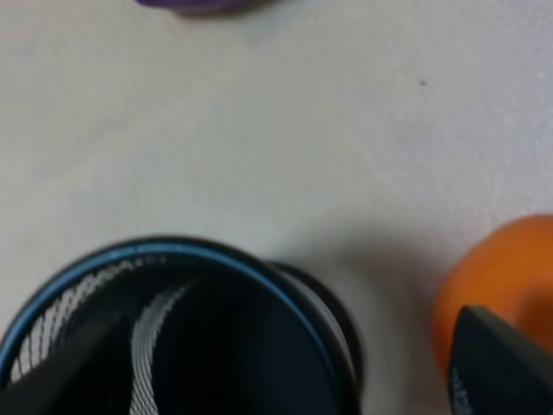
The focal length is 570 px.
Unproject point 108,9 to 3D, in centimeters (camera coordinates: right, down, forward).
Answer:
(-7.0, -8.2, 23.6)

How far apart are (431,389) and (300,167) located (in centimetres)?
9.2

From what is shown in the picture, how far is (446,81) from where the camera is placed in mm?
210

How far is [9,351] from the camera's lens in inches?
5.69

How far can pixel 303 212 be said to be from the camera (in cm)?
21.5

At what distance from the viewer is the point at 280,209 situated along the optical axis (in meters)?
0.217

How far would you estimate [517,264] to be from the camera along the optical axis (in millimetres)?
160

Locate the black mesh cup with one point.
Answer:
(171, 342)

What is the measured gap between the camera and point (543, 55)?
0.674 ft

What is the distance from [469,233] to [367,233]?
0.116 ft

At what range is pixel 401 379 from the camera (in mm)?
204

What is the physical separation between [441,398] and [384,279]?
0.148 feet

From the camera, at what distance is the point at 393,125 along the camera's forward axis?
0.696ft

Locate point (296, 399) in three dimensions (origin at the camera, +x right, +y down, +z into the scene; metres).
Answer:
(0.007, 0.066, 0.197)
